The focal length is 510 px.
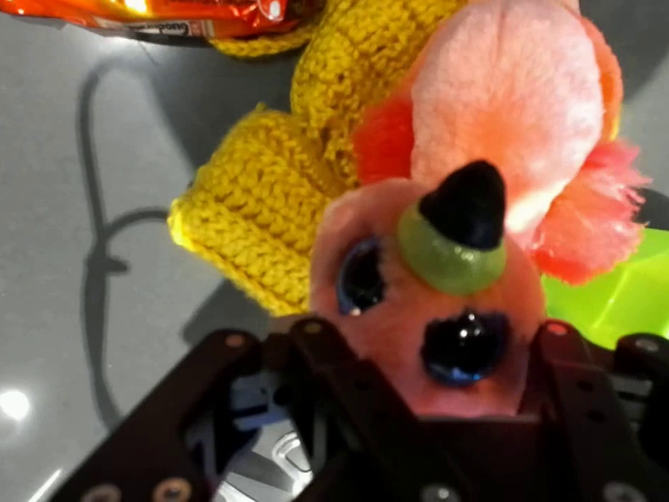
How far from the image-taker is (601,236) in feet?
0.521

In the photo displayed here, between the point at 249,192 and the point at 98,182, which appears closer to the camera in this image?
the point at 249,192

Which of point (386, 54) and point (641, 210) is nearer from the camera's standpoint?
point (386, 54)

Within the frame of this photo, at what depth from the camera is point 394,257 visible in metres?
0.130

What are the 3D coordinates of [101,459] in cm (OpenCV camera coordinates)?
(-3.7, 3.3, 8.0)

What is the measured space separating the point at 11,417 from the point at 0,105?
181mm

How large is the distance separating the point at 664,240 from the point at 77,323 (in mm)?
293

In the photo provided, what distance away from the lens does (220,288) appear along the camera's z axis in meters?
0.282

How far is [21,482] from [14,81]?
0.238 metres

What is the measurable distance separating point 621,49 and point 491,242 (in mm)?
197

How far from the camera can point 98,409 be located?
0.298 m

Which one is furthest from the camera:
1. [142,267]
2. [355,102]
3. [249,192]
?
[142,267]

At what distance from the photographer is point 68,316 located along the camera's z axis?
285 millimetres

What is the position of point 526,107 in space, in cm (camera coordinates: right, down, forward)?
(5.1, -3.8, 13.9)

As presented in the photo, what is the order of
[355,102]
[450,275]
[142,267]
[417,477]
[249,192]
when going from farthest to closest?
1. [142,267]
2. [355,102]
3. [249,192]
4. [450,275]
5. [417,477]

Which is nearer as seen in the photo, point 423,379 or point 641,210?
point 423,379

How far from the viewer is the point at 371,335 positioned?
0.416ft

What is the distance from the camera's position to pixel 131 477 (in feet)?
0.252

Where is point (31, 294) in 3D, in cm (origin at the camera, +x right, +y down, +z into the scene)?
(-17.1, 2.5, 28.1)

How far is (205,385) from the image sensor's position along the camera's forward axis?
3.92 inches

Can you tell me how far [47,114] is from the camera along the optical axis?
25.9 cm

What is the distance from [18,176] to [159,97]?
0.088m

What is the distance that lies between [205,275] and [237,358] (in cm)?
17.9
